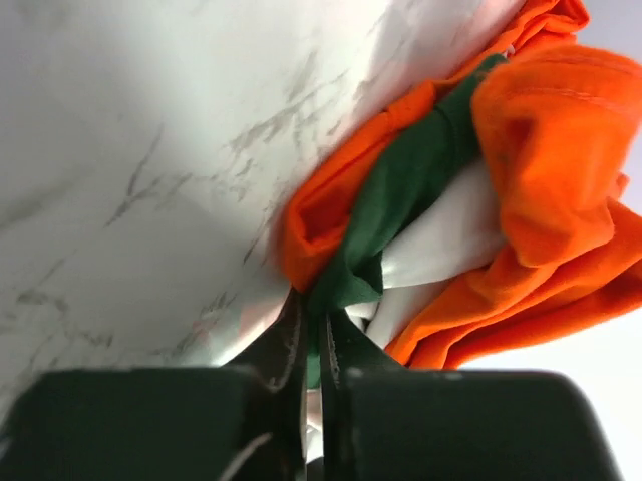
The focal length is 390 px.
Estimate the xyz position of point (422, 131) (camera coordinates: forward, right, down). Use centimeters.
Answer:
(11.4, 3.0, -3.2)

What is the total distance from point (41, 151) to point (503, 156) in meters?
0.103

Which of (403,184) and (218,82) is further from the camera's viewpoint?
(403,184)

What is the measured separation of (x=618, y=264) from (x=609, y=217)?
0.83 inches

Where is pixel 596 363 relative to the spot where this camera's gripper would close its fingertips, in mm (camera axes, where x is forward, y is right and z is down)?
(263, 296, 109)

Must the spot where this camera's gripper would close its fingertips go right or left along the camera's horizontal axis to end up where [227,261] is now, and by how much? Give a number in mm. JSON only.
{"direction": "left", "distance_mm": 20}

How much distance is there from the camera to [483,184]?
0.117 meters

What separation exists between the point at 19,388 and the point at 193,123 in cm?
5.1

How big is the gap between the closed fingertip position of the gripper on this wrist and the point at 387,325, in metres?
0.033

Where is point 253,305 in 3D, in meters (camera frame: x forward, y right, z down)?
(0.127, -0.021, 0.021)

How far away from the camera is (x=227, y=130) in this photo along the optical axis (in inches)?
2.68

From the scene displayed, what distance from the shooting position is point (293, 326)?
0.337 ft

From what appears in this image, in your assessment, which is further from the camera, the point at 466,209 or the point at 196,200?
the point at 466,209

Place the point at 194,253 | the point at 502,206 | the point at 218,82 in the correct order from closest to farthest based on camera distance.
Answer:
the point at 218,82, the point at 194,253, the point at 502,206

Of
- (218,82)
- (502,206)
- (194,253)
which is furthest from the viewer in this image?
(502,206)

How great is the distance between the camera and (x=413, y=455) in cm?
3.0

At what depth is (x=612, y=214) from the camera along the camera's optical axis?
0.118 meters

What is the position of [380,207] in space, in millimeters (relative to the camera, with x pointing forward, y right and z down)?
(112, 18, -10)

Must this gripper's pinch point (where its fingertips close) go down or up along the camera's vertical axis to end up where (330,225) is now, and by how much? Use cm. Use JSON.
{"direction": "up", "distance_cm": 2.5}

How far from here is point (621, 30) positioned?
0.292 m

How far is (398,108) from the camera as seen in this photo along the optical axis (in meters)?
0.113

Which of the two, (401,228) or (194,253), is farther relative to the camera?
(401,228)

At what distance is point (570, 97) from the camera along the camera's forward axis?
0.091 m

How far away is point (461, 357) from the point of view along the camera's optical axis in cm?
15.3

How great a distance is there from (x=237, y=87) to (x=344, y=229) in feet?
0.184

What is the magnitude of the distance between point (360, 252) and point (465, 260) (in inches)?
1.35
